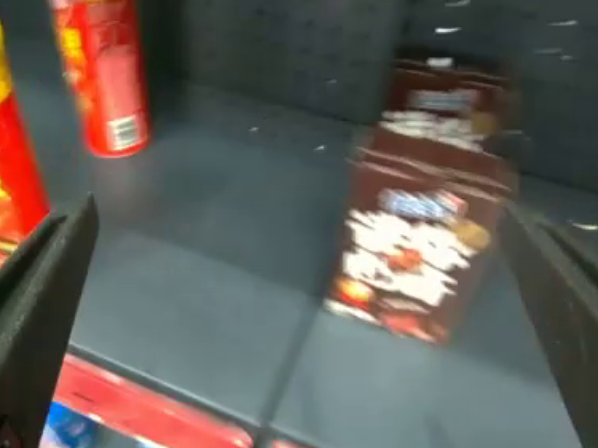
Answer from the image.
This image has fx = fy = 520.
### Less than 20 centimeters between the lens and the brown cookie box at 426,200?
no

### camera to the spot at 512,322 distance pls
approximately 41 centimeters

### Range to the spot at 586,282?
approximately 10 centimeters

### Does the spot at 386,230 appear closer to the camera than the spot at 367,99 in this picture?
yes

